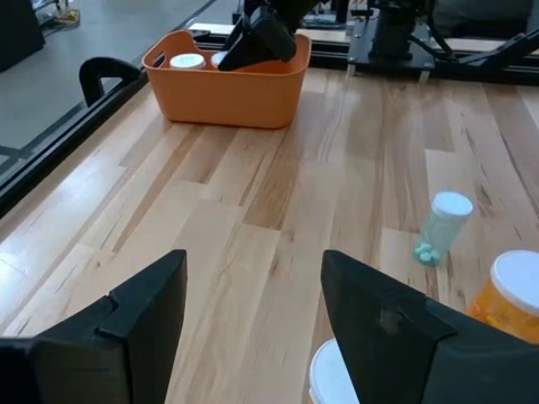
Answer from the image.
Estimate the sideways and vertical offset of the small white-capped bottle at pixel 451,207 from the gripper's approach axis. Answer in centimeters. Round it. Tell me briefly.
It's 15 cm to the right and 4 cm down.
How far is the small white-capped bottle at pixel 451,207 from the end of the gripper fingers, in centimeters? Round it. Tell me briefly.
I estimate 22 cm.
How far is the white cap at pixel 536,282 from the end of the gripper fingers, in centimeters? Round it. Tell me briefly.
I estimate 20 cm.
